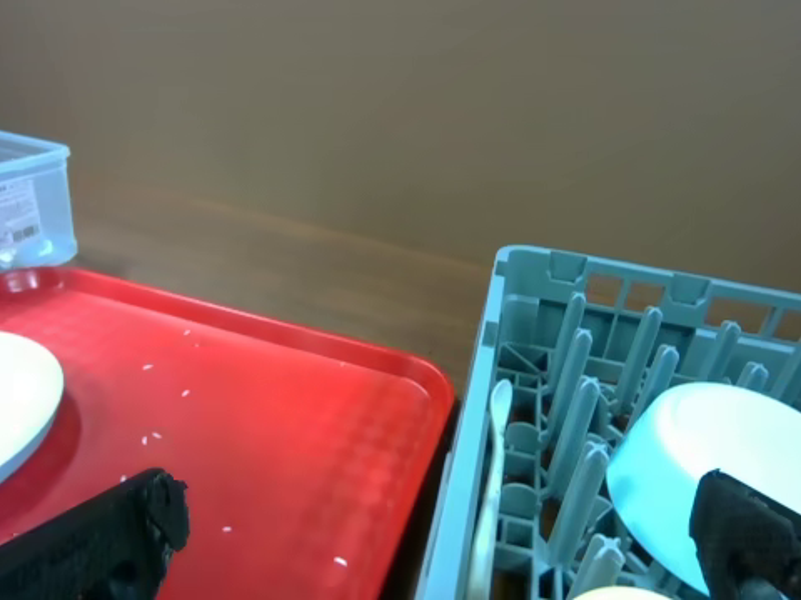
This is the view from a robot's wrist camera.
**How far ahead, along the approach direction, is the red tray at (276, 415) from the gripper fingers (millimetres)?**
Roughly 227 mm

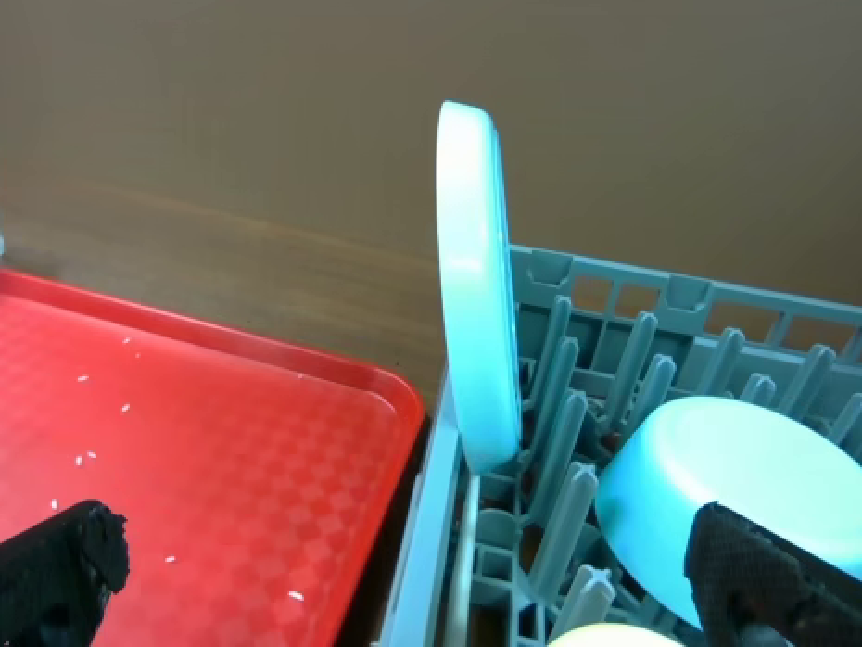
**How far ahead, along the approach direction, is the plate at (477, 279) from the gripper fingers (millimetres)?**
Roughly 100 mm

